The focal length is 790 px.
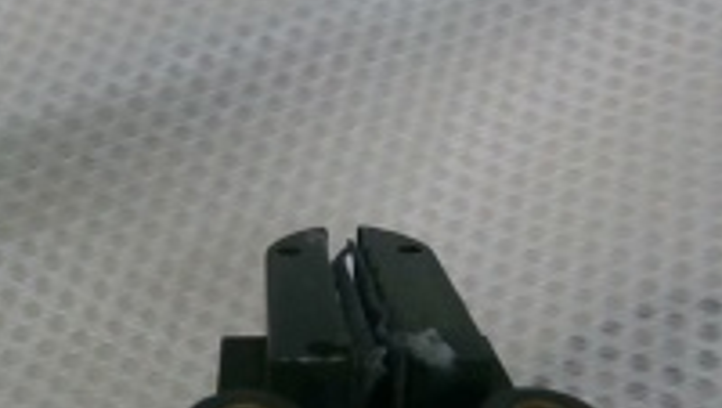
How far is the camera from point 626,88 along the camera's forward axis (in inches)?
6.73

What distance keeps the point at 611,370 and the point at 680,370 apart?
0.039 feet

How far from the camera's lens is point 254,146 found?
156mm

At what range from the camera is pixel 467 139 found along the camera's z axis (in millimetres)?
163

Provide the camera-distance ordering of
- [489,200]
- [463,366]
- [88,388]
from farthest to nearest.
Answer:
[489,200]
[88,388]
[463,366]

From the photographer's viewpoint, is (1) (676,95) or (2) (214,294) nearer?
(2) (214,294)

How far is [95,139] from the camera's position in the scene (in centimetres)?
15.2

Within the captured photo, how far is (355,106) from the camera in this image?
0.534 feet

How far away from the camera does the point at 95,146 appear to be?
151 mm

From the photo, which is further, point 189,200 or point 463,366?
point 189,200

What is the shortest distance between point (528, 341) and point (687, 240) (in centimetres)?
3.8

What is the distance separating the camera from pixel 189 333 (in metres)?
0.140

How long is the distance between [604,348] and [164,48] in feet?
0.344

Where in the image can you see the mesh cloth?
(59, 77)

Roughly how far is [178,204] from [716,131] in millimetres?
110

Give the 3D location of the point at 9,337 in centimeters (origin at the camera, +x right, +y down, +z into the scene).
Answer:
(-6.3, 2.4, 13.4)

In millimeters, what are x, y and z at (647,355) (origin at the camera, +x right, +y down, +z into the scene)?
(51, 28, 146)

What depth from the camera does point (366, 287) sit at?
9.5cm
